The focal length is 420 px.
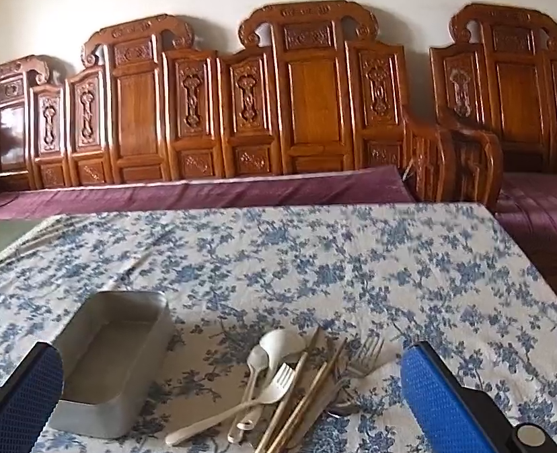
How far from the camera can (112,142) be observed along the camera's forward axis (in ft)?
5.265

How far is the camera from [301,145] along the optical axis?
1507mm

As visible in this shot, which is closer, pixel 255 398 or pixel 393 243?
pixel 255 398

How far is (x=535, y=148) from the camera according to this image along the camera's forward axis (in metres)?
1.365

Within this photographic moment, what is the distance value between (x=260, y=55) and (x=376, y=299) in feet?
3.876

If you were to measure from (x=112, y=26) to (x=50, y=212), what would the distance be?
2.689 ft

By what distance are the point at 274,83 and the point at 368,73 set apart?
352 mm

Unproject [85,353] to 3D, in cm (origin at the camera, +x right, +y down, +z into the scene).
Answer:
(-25.0, 16.8, 48.4)

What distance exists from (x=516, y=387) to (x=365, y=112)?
1.221m

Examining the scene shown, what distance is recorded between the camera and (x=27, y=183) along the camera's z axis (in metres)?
1.698

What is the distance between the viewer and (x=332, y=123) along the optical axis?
4.847ft

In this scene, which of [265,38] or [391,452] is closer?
[391,452]

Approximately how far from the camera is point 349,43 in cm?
140.7

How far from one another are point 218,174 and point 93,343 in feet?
3.706

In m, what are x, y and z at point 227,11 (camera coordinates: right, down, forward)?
(-0.181, -0.844, 1.467)

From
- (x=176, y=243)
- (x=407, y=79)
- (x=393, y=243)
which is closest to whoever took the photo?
(x=393, y=243)

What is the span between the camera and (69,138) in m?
1.632

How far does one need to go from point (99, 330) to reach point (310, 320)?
293 millimetres

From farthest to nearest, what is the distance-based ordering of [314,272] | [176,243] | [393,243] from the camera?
1. [176,243]
2. [393,243]
3. [314,272]

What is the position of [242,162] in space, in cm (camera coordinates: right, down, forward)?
(-13.4, -24.2, 155.3)

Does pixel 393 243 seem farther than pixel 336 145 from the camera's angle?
No

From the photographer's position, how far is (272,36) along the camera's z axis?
1440mm

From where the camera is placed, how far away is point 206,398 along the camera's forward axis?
16.49 inches
